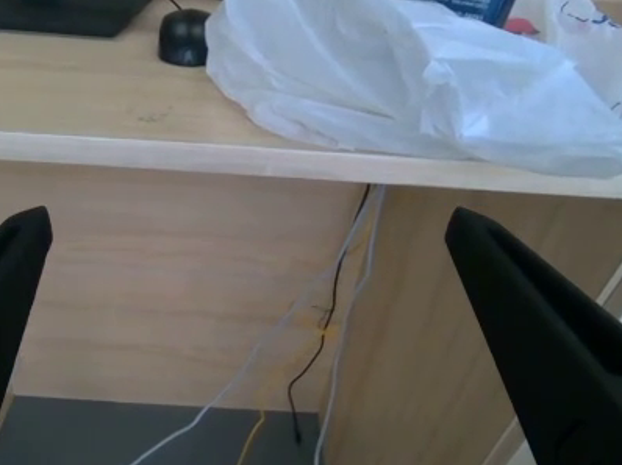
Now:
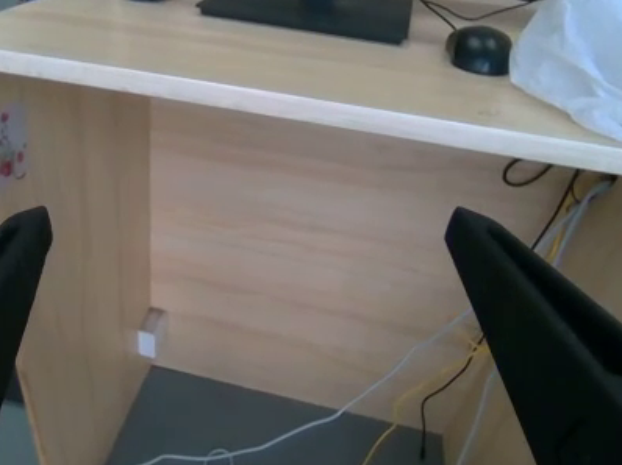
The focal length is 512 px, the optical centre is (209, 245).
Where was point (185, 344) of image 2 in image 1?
[41, 367]
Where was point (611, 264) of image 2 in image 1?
[413, 236]
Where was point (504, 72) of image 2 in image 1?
[203, 62]
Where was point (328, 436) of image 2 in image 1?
[202, 437]
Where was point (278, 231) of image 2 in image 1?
[103, 240]
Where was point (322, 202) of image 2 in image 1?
[138, 204]
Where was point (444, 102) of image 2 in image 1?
[108, 108]
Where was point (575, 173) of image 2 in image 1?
hidden
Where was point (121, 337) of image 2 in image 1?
out of view
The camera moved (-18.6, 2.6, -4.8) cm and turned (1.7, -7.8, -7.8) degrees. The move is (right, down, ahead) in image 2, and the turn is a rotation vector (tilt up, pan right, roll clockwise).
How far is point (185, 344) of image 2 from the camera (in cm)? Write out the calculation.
Same point in image 1: (41, 367)
Lens distortion: small
Without the rotation = (41, 367) rotated by (-1.7, 7.8, 7.8) degrees = (99, 360)
Shift in x = 99 - 185 = -86 px
Pixels from centre = 99 - 209 = -110 px
Depth = (focal length * move right - pixels from centre * move ahead) / shift = (512 * (-18.6) - (-110) * (-4.8)) / (-86) = (-9523.2 - 528) / (-86) = -10051.2 / (-86) = 116.9 cm
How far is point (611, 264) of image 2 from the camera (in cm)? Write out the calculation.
Same point in image 1: (413, 236)
Lens distortion: too large to triangulate
Depth by eye: about 67.4 cm
